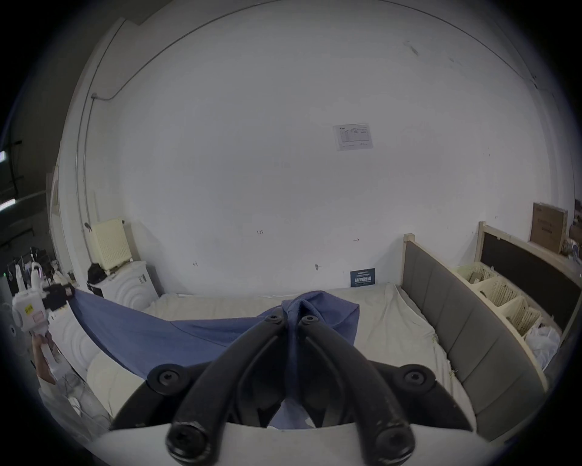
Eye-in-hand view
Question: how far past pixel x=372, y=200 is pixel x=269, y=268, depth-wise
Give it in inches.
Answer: 8.5 in

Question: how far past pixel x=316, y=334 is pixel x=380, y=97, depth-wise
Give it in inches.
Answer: 27.2 in

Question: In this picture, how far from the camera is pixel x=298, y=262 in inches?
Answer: 44.7 in

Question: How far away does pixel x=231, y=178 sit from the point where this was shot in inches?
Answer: 41.6 in

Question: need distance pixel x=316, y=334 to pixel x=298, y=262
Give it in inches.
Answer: 42.2 in

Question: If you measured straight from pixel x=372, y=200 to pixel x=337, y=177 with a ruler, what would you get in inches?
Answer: 10.3 in

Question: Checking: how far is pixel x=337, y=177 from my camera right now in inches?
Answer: 37.9 in

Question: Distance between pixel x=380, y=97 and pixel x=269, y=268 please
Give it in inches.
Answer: 54.2 in

